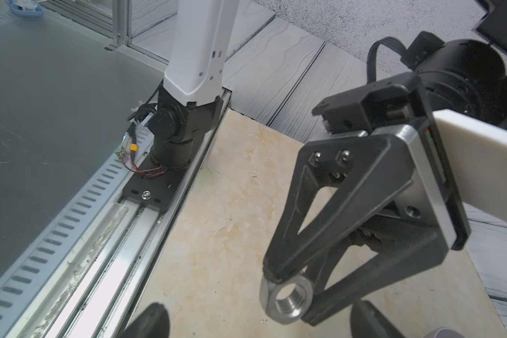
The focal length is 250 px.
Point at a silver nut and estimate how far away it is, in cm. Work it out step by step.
Position in the image: (286, 310)
Edges: (260, 302), (312, 297)
Span in pixels = sqrt((312 - 260)^2 + (302 - 297)^2) = 52 px
Actual span: about 2.7 cm
Depth = focal length * actual span / span in pixels = 250 * 2.7 / 52 = 13.0 cm
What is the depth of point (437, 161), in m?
0.121
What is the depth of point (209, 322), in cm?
30.8
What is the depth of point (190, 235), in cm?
37.1
